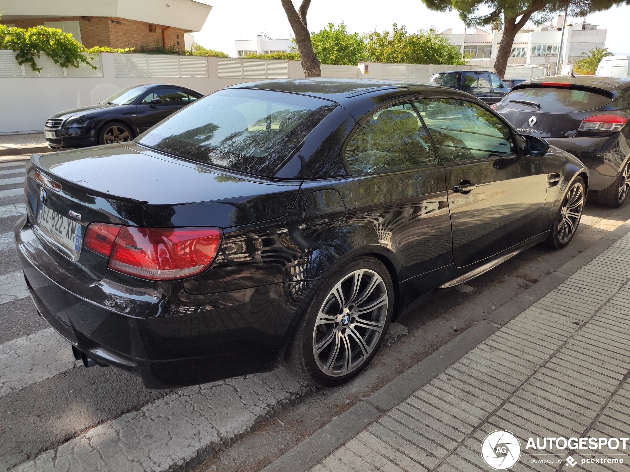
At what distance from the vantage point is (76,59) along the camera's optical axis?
15.3 meters

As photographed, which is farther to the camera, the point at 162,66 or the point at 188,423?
the point at 162,66

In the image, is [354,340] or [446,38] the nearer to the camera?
[354,340]

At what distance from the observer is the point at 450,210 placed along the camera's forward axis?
3.13 metres

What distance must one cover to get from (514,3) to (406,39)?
11.4m

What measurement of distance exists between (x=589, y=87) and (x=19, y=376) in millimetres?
6902

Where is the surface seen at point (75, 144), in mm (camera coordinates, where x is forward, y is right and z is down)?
(10039, -4928, -1893)

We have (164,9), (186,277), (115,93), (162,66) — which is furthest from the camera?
(164,9)

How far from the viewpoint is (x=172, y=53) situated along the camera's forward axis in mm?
24562

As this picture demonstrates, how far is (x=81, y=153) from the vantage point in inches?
109

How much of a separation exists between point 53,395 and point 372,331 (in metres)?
1.78

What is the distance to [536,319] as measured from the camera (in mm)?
3420

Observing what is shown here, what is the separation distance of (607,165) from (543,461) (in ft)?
16.6

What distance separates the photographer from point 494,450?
2201 mm

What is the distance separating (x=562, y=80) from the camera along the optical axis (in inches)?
261

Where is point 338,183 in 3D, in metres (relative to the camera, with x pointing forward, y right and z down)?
(2.49, 0.12, -0.27)

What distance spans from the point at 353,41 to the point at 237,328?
107ft

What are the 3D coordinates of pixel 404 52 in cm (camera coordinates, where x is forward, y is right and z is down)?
(3119, 575, -1173)

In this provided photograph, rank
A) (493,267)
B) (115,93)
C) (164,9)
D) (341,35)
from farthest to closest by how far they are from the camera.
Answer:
1. (341,35)
2. (164,9)
3. (115,93)
4. (493,267)

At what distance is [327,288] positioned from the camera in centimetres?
242

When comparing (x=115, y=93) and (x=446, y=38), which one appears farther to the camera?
(x=446, y=38)

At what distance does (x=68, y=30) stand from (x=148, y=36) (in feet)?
13.0

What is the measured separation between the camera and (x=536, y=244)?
475 cm
